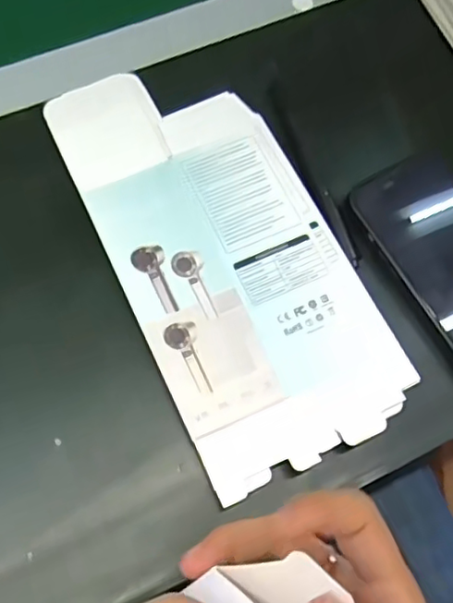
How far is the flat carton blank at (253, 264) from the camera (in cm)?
35.5
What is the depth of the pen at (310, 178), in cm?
38.6
